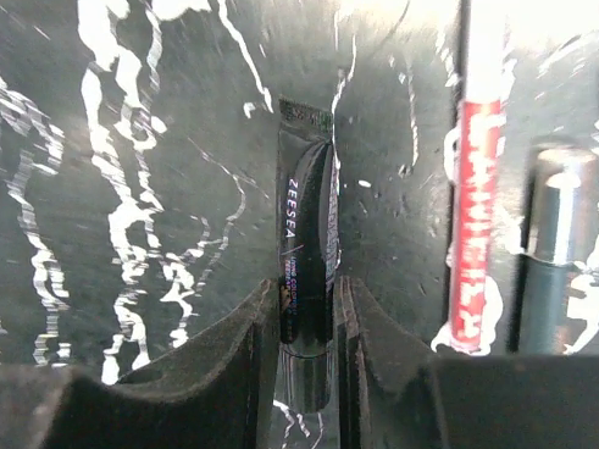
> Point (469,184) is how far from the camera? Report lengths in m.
It's about 0.159 m away.
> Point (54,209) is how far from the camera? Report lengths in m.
It's about 0.202 m away.
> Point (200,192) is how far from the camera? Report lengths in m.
It's about 0.189 m away.
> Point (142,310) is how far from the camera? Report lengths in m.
It's about 0.211 m away.
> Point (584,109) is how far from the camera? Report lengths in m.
It's about 0.155 m away.
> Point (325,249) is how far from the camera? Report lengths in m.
It's about 0.128 m away.
